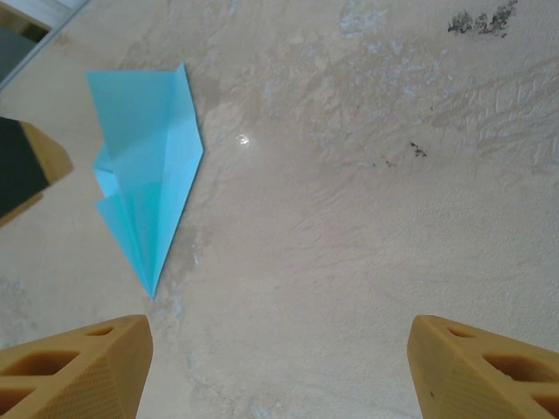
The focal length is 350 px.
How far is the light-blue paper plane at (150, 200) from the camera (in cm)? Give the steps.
Physical size ≈ 19.9 cm
Edge pixels: (141, 70), (157, 284)
Size in the image = √((157 - 141)² + (284 - 70)²) = 215 px
Distance = focal length × physical size / size in the image = 350 × 19.9 / 215 = 32.4 cm
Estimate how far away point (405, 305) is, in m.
0.184
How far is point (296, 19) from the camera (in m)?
0.253
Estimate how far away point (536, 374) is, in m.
0.068
